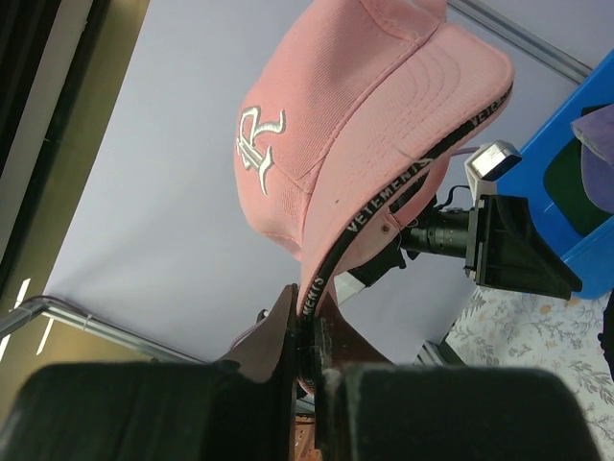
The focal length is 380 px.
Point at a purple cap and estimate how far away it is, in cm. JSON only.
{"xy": [600, 130], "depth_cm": 56.2}
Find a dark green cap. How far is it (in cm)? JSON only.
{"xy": [576, 197], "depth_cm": 68.1}
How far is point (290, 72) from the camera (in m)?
0.18
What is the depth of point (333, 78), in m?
0.17
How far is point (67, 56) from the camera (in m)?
2.11
